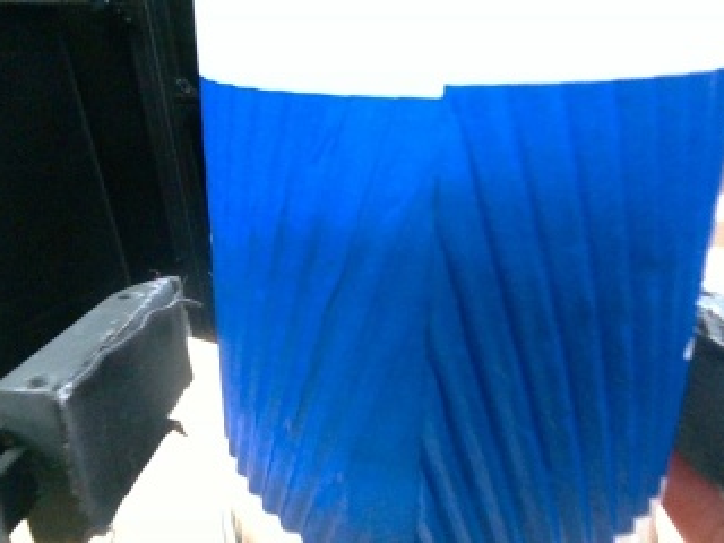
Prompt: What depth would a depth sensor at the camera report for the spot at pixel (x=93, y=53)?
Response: 1.08 m.

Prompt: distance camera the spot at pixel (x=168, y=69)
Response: 1.16 m.

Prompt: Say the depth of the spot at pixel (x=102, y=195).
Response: 1.16 m.

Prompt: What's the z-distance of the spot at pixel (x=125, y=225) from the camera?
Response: 1.22 m.

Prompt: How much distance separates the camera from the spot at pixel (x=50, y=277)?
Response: 1.08 m.

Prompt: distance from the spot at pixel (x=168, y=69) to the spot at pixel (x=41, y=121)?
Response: 0.30 m.

